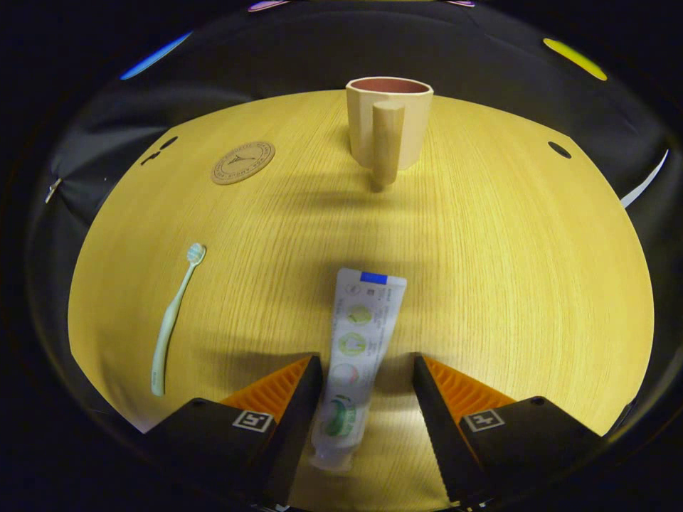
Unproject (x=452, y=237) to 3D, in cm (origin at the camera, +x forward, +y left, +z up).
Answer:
(17.5, -9.3, 1.9)

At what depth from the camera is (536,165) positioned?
8.38 inches

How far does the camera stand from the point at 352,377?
127mm

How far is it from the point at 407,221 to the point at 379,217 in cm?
2.4

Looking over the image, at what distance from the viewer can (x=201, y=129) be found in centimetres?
35.1

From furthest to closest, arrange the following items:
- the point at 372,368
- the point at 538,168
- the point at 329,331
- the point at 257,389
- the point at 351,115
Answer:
the point at 538,168, the point at 351,115, the point at 329,331, the point at 372,368, the point at 257,389

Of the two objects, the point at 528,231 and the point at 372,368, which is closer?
the point at 372,368

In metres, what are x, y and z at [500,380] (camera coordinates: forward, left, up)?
(0.115, -0.116, -0.106)

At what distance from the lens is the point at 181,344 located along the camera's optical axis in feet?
0.51

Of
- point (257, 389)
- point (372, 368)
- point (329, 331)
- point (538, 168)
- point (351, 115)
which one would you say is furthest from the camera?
point (538, 168)

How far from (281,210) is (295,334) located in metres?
0.13

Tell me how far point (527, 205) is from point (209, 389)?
371 millimetres

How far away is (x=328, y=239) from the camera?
0.19 metres

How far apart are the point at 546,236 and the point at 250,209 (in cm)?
30.5

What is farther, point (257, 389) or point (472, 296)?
point (472, 296)

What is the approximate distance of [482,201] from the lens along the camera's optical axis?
189 mm

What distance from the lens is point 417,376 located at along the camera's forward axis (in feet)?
0.39

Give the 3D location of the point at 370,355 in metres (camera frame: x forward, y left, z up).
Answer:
(0.133, -0.017, -0.073)

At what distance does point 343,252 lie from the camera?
17.9 centimetres

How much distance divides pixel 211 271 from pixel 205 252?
1.05 inches

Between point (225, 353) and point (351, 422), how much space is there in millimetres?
111

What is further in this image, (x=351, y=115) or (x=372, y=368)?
(x=351, y=115)

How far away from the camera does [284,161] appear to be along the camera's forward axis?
0.802 ft
